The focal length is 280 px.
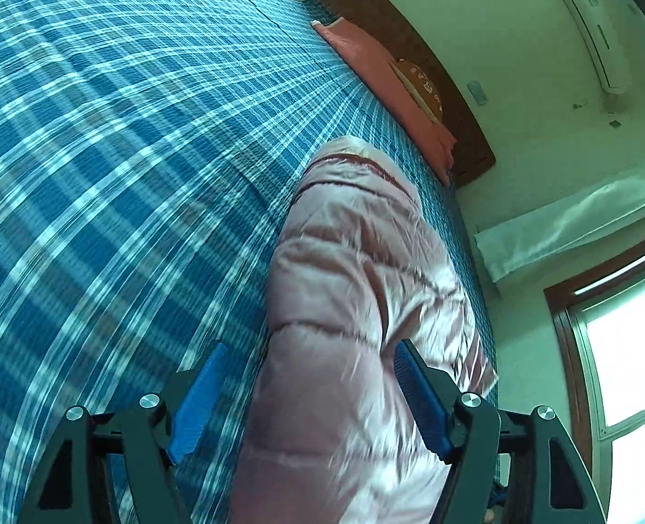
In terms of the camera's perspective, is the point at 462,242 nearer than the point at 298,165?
No

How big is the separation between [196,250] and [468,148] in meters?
1.851

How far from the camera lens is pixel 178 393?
73mm

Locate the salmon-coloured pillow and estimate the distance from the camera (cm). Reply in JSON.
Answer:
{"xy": [384, 84], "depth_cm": 102.6}

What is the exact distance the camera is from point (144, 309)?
4.57 inches

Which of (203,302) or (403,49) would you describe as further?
(403,49)

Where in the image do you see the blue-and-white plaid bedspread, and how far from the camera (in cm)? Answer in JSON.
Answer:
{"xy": [106, 184], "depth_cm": 11.7}

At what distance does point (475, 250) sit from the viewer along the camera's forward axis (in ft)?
4.044

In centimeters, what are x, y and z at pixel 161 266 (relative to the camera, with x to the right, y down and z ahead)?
(-8.5, 0.2, 13.2)

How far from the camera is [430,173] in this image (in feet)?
3.733

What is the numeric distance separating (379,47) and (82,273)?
1.471 meters

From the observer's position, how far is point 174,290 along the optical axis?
13.4cm

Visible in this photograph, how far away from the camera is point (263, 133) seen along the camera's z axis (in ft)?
0.844

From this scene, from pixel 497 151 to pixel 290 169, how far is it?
1.895m

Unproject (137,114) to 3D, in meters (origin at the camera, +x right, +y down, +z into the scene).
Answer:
(-0.125, -0.104, 0.144)

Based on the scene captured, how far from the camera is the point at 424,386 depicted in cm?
8.5

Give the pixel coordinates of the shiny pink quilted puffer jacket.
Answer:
[357, 325]

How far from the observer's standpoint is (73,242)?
0.095 meters

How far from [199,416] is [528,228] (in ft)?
3.344

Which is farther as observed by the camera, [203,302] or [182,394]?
[203,302]
